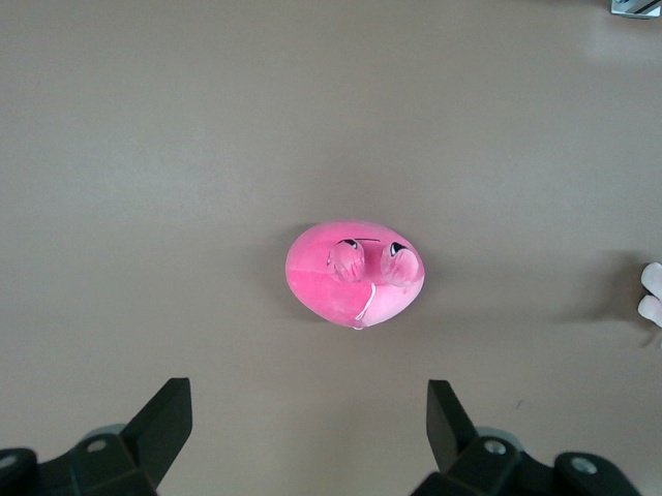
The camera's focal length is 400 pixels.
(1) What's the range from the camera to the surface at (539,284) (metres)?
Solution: 0.662 m
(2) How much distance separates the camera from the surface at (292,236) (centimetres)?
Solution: 62.5 cm
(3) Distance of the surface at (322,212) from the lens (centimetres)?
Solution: 62.5 cm
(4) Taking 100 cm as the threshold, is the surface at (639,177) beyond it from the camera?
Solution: no
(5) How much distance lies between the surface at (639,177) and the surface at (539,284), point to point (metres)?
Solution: 0.244 m
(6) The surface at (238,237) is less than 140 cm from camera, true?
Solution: yes
